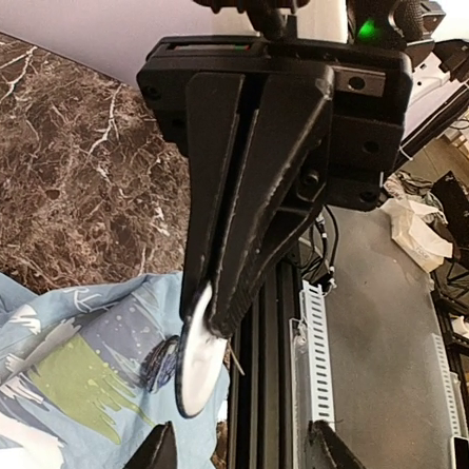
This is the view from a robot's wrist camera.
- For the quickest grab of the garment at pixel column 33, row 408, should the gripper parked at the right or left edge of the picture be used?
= left
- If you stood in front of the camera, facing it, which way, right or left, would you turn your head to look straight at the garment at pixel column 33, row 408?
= right
